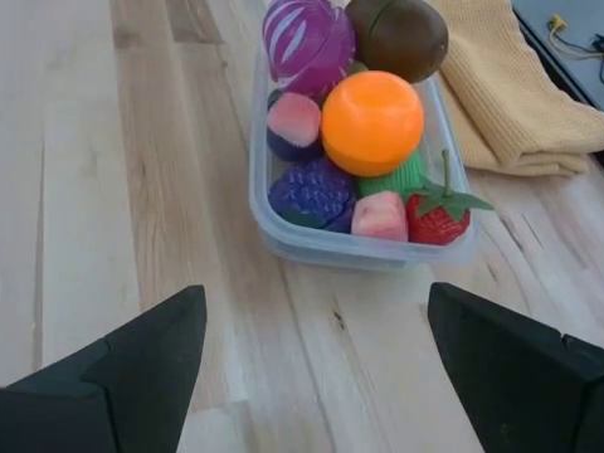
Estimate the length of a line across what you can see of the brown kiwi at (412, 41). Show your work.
Actual span ~ 5.0 cm
Endpoints: (356, 41), (447, 41)
Span in the image = 447 - 356 = 91 px
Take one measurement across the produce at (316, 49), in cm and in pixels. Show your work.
Actual span ~ 4.8 cm
Endpoints: (266, 49), (354, 49)
Span in the image = 354 - 266 = 88 px
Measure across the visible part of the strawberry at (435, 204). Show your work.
Actual span ~ 2.9 cm
Endpoints: (422, 188), (460, 234)
Span in the image = sqrt((460 - 422)**2 + (234 - 188)**2) = 60 px
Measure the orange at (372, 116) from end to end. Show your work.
Actual span ~ 5.2 cm
Endpoints: (372, 71), (372, 175)
Span in the image = 175 - 71 = 104 px
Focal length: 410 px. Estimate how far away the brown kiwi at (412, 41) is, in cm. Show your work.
Distance = focal length * actual span / span in the image = 410 * 5.0 / 91 = 22.5 cm
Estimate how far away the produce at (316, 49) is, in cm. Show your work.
Distance = focal length * actual span / span in the image = 410 * 4.8 / 88 = 22.4 cm
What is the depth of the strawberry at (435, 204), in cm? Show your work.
Distance = focal length * actual span / span in the image = 410 * 2.9 / 60 = 19.8 cm
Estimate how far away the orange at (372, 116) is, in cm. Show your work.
Distance = focal length * actual span / span in the image = 410 * 5.2 / 104 = 20.5 cm
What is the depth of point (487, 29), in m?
0.369
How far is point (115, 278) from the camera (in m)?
0.207
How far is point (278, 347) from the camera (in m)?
0.209
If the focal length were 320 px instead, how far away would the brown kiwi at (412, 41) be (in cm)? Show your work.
Distance = focal length * actual span / span in the image = 320 * 5.0 / 91 = 17.6 cm
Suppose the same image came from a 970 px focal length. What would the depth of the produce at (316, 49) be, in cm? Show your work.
Distance = focal length * actual span / span in the image = 970 * 4.8 / 88 = 52.9 cm
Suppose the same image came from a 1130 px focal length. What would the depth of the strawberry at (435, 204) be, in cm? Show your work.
Distance = focal length * actual span / span in the image = 1130 * 2.9 / 60 = 54.6 cm
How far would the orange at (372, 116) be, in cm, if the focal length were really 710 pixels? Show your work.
Distance = focal length * actual span / span in the image = 710 * 5.2 / 104 = 35.5 cm
